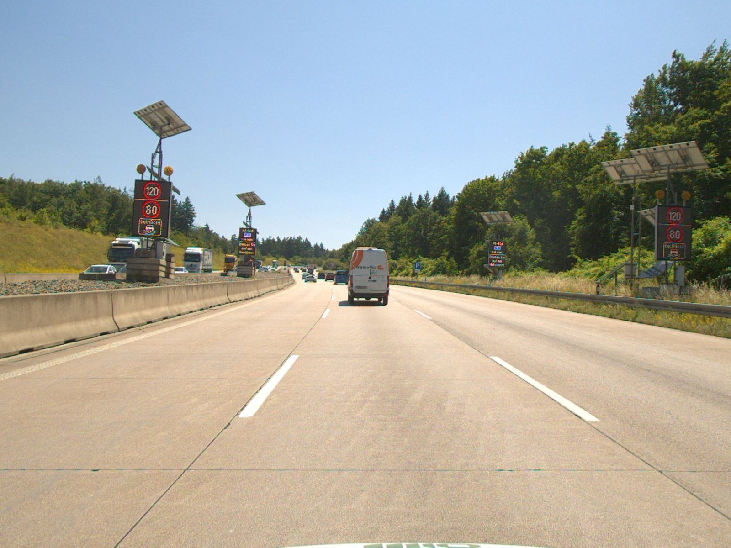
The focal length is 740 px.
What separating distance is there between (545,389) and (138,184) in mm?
22015

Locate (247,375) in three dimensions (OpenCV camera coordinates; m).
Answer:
(-1.79, 1.46, 11.27)

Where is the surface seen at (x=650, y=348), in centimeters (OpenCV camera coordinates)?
(605, 150, 1552)

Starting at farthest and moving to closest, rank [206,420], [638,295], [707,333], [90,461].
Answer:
[638,295] → [707,333] → [206,420] → [90,461]

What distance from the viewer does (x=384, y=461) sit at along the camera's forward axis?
606 centimetres

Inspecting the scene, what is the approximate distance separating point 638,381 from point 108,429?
736 centimetres

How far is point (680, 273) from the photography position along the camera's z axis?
28.6 meters

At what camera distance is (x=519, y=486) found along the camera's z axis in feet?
17.7

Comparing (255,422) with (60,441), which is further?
(255,422)

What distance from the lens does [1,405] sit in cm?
871

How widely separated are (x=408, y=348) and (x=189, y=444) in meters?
9.12

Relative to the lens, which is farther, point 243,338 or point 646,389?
point 243,338

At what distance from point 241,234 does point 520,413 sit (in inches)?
2073

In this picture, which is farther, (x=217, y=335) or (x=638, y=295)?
(x=638, y=295)

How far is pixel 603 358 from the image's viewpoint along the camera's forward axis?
44.6 feet

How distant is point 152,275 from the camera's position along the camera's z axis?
89.6 ft

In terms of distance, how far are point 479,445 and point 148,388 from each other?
5061mm

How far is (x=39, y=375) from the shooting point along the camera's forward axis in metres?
11.3

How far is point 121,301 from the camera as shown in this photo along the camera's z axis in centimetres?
1958

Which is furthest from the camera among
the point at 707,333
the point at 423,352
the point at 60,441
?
the point at 707,333

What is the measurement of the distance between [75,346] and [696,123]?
55706 millimetres

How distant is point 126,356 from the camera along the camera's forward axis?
45.4ft

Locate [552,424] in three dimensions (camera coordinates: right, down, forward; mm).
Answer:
(1950, 1504, 7680)
